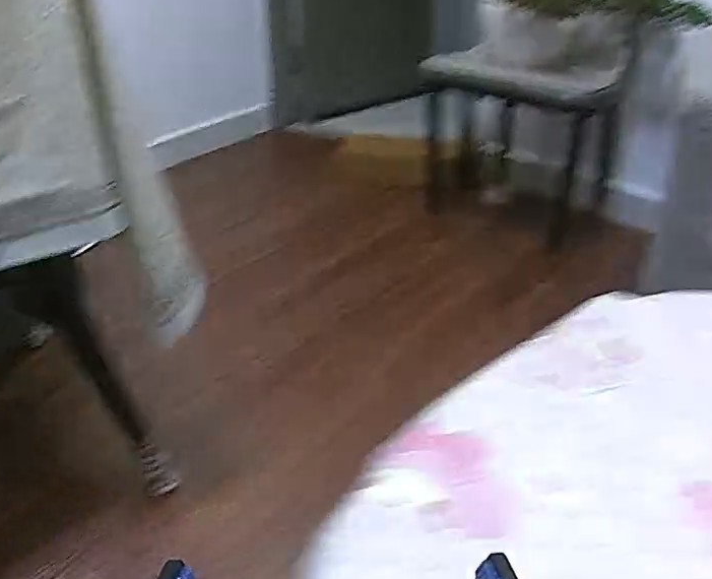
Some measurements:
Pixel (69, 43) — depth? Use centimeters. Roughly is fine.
48 cm
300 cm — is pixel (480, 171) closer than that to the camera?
Yep
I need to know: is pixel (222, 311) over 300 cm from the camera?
Nope
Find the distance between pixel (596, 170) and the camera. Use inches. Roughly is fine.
64 in
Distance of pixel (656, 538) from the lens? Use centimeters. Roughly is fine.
17 cm
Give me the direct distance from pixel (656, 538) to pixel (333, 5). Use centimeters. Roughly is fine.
248 cm
